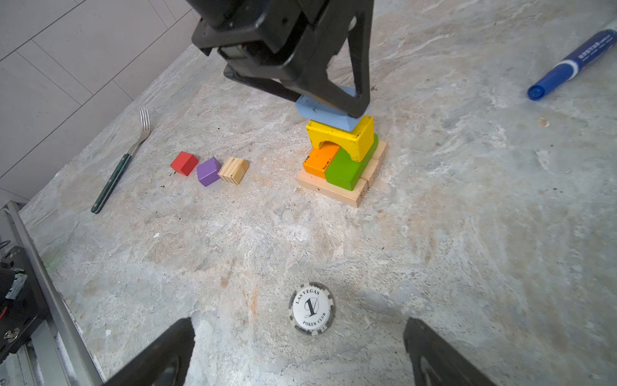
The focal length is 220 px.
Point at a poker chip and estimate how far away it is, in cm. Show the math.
Pixel: (311, 302)
Opposite edges: (288, 306), (334, 310)
Apparent span = √((334 − 288)² + (310 − 306)²) = 46 px
Physical span ≈ 4.0 cm
Distance = focal length × physical span ÷ apparent span = 220 × 4.0 ÷ 46 = 19.1 cm
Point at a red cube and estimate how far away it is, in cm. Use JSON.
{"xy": [185, 162], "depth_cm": 33.0}
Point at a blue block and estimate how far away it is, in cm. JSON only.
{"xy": [318, 111], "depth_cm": 18.5}
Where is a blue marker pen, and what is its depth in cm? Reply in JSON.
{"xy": [536, 91], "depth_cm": 20.9}
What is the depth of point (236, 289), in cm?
22.0
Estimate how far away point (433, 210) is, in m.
0.196
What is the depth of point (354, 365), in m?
0.161
